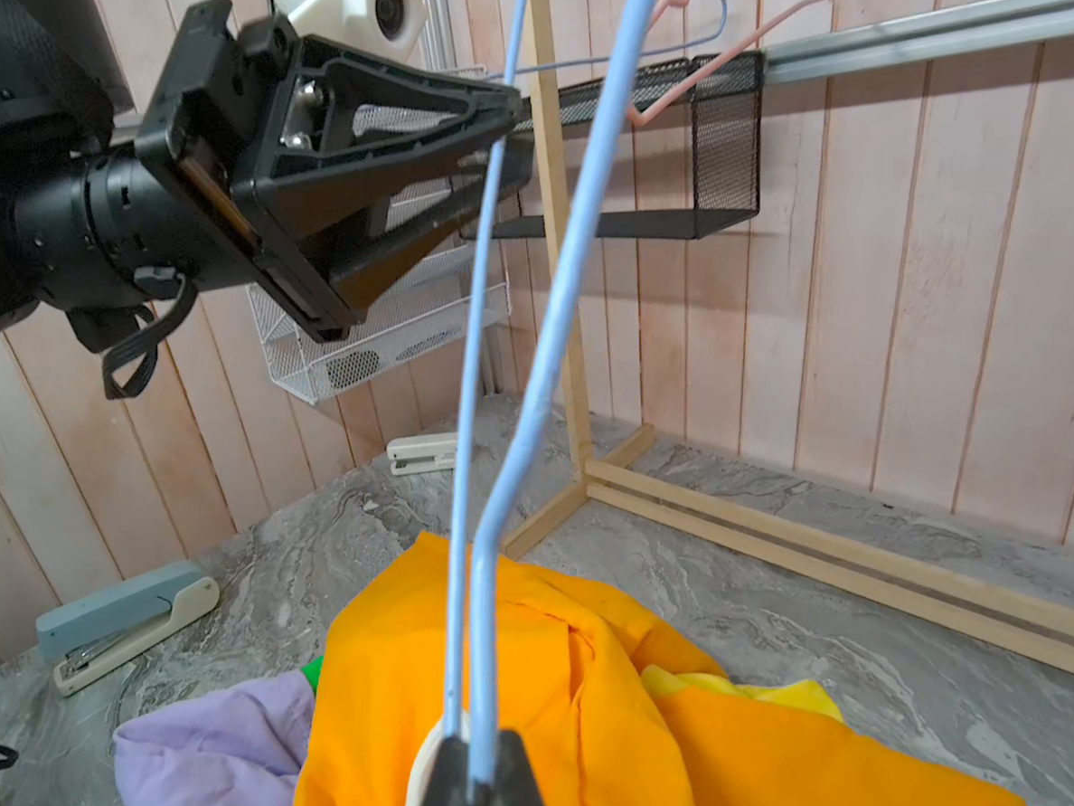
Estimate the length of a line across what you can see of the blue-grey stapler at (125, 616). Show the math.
Actual size ≈ 6.5 cm
Edge pixels: (109, 587), (145, 650)
Apparent size = √((145 - 109)² + (650 - 587)²) = 73 px
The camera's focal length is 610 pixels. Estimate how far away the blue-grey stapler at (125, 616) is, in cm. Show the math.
Depth = focal length × actual size / apparent size = 610 × 6.5 / 73 = 54.3 cm
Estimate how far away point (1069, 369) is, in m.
0.485
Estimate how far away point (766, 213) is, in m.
0.618
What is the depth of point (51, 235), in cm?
21.9
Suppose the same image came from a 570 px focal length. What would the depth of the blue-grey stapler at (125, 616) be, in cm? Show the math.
Depth = focal length × actual size / apparent size = 570 × 6.5 / 73 = 50.8 cm
